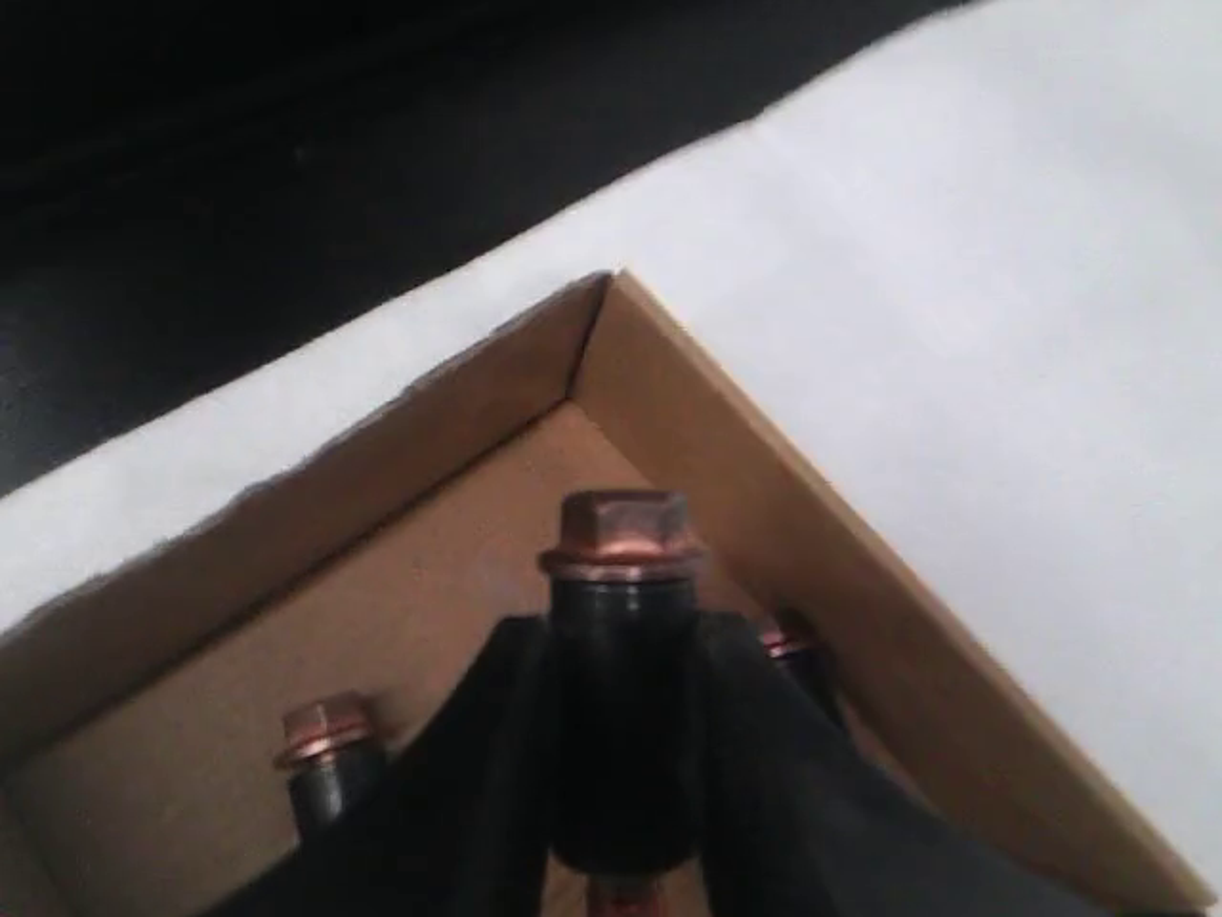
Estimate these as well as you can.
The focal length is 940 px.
[request] Say the depth of the copper flanged bolt at pixel 621,535. [cm] Answer in JSON.
[reply] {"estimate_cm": 10.7}
[request] How long is the copper flanged bolt at pixel 621,535 at its longest point? [cm] Answer in JSON.
[reply] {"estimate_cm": 1.6}
[request] Next, the distance between the box at pixel 363,574 and the copper flanged bolt at pixel 621,535. [cm] Answer in JSON.
[reply] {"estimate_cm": 12.4}
